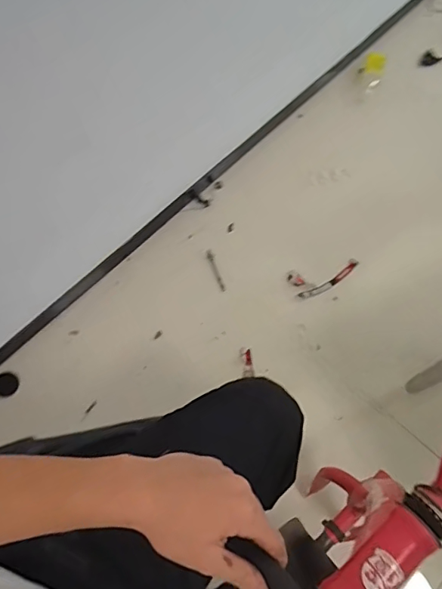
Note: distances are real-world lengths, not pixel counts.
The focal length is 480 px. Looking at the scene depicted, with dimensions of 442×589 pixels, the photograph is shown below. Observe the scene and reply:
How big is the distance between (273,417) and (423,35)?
1.357 m

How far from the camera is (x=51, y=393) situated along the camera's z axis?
1047 mm

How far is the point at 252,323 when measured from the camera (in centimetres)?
109.5

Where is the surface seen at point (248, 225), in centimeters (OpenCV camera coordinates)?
(6.8, -17.5, 120.3)

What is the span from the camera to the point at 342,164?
1309 millimetres

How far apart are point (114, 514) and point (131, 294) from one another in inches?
30.71

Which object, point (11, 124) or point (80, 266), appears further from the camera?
point (80, 266)

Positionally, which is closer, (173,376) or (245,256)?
(173,376)

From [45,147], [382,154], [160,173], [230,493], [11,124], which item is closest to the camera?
[230,493]

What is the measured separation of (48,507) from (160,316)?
2.451 feet

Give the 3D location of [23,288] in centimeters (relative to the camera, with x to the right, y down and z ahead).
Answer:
(-38.9, -1.2, 94.5)

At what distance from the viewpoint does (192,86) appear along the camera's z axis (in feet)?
3.187

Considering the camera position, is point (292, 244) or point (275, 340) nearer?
point (275, 340)

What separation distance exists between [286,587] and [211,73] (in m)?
0.936

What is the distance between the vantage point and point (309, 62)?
1243mm

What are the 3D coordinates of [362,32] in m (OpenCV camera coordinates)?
(0.397, -0.737, 1.323)

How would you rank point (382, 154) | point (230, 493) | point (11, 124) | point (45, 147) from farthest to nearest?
point (382, 154)
point (45, 147)
point (11, 124)
point (230, 493)

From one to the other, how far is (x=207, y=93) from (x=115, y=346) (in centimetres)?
59.7

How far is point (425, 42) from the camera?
140.2cm

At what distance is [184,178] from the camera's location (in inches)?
43.90

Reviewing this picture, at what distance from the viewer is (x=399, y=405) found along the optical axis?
1.032 m

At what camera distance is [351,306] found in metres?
1.096

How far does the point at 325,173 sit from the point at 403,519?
1010 mm
